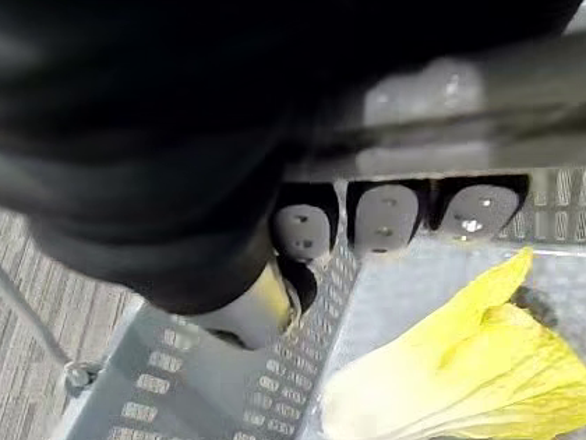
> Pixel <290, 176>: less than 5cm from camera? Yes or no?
No.
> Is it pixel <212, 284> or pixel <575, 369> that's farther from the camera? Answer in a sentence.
Of pixel <212, 284> and pixel <575, 369>, the one farther from the camera is pixel <575, 369>.
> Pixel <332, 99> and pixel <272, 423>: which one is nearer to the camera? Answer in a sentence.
Weighing pixel <332, 99> against pixel <272, 423> for camera distance, the nearer is pixel <332, 99>.
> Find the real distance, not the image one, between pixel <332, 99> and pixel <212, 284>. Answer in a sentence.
The real-world distance between pixel <332, 99> and pixel <212, 284> is approximately 3.7cm.
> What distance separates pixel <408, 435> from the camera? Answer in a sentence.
The photo places pixel <408, 435> at a depth of 27.9cm.
